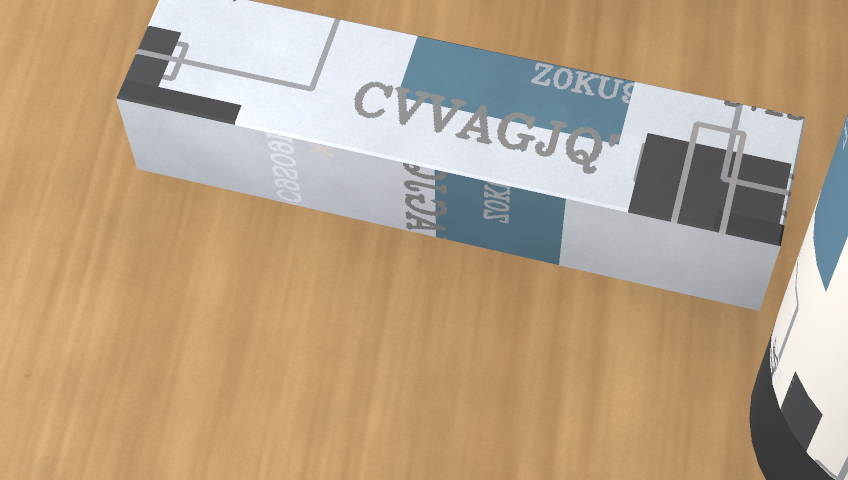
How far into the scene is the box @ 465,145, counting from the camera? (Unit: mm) From the viewpoint of this photo, the box @ 465,145 is 516 mm away.
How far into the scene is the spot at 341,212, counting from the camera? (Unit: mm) From the viewpoint of this photo, the spot at 341,212 is 551 mm away.
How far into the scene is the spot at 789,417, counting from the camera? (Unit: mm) From the viewpoint of this photo, the spot at 789,417 is 468 mm away.
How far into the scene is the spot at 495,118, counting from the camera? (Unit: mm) From the viewpoint of this photo, the spot at 495,118 is 521 mm away.
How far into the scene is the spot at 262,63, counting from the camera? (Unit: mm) From the viewpoint of this photo, the spot at 262,63 is 532 mm away.
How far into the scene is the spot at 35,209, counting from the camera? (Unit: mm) From the viewpoint of this photo, the spot at 35,209 is 557 mm away.
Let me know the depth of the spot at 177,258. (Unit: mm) Measured from the camera, the spot at 177,258 is 546 mm away.
